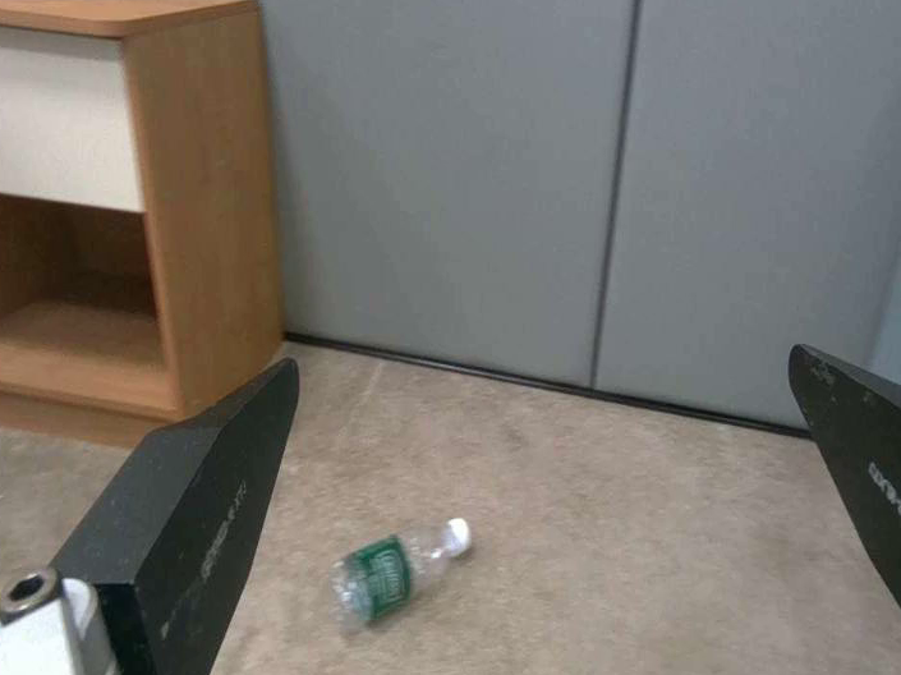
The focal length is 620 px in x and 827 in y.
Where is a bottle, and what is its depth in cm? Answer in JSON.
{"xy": [391, 570], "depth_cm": 67.6}
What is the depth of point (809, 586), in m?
0.766
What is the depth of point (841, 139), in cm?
83.7
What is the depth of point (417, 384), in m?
1.024
